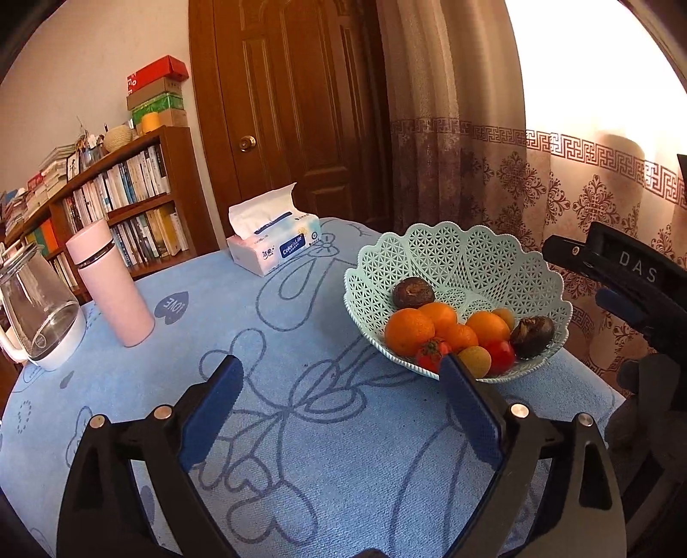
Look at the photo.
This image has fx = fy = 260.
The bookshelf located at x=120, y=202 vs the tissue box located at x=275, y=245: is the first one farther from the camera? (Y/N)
Y
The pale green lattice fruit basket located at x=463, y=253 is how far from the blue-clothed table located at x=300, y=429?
26.0 cm
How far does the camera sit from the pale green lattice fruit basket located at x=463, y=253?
29.5 cm
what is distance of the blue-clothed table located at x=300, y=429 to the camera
17.5 cm
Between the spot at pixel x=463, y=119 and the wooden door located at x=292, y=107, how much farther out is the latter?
27.0 cm
